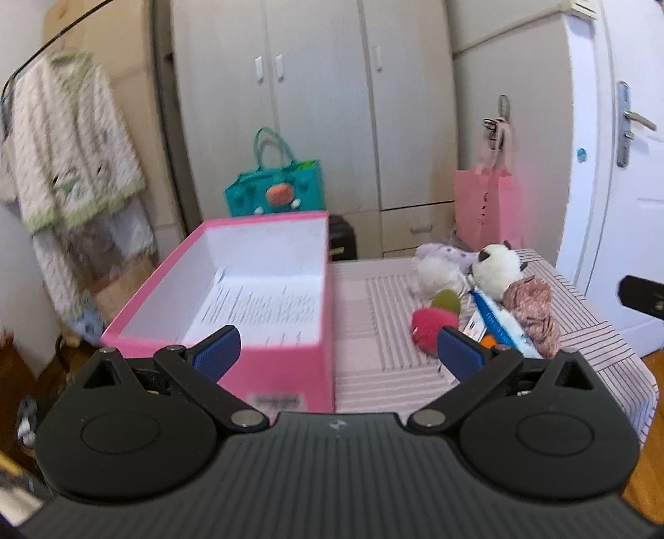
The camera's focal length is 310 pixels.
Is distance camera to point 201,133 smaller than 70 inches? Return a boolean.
True
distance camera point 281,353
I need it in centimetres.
I'd say 20.6 centimetres.
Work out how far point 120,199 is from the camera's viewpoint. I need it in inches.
38.3 inches, roughly.
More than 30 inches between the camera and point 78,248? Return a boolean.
True
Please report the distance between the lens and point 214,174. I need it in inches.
The camera is 42.0 inches from point 214,174.
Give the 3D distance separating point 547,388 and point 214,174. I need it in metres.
My estimate is 1.176 metres.
